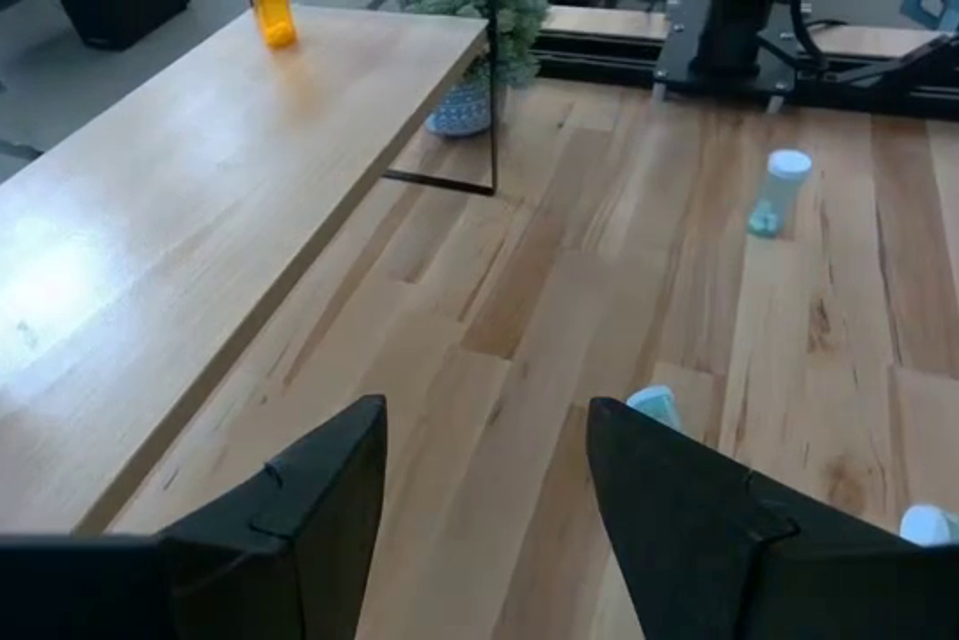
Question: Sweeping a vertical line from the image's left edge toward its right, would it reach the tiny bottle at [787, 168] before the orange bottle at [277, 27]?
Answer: no

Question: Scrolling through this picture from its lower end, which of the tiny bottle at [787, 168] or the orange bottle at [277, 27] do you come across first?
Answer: the tiny bottle

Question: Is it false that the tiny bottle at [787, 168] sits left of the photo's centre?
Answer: yes

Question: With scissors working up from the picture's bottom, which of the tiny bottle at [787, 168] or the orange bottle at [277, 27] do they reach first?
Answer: the tiny bottle

